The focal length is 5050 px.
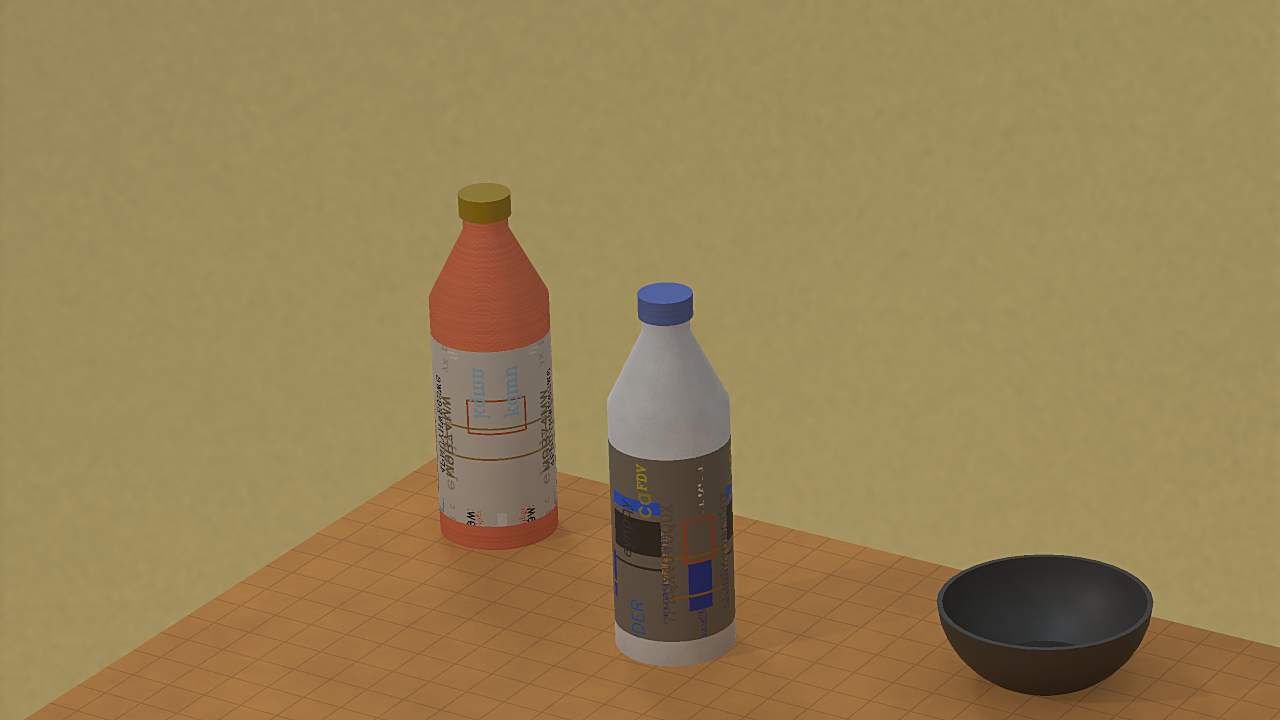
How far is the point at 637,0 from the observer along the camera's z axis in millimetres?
6425

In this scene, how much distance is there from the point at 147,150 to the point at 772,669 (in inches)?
130.37

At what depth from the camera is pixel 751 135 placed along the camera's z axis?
19.591ft

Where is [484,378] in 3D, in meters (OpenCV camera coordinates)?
(-0.089, 0.011, 2.876)

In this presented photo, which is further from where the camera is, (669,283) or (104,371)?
(104,371)

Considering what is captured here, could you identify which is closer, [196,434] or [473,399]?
[473,399]

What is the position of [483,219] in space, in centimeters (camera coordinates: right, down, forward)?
(-8.9, -8.0, 285.8)

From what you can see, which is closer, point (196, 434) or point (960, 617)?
point (960, 617)

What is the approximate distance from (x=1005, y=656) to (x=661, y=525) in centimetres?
20.2

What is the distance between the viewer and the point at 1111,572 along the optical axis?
109.11 inches

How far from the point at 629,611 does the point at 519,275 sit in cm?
21.8

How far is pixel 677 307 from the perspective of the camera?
271.2 centimetres

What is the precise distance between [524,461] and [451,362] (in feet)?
0.241

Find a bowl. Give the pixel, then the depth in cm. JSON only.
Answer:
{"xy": [1045, 621], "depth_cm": 278.5}

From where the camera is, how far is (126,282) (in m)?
5.612

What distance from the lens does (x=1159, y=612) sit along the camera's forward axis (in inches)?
188.16

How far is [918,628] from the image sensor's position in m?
2.809

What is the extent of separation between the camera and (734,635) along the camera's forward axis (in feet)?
9.180
